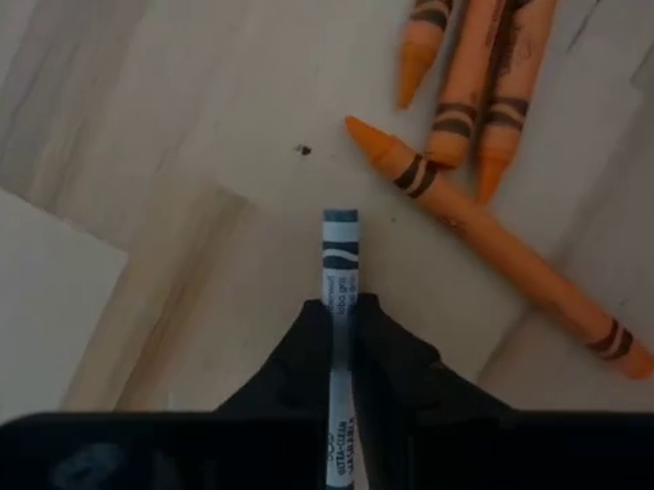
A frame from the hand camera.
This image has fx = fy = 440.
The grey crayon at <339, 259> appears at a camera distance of 9.3 centimeters.
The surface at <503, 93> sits 8.8 centimeters from the camera.
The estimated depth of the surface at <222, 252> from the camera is 9.5 centimeters.
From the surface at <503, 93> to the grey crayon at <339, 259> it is 4.6 centimeters.
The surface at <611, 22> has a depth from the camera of 9.1 centimeters.
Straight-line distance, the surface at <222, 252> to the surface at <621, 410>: 9.9 centimeters.
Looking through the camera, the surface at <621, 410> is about 10.5 centimeters away.
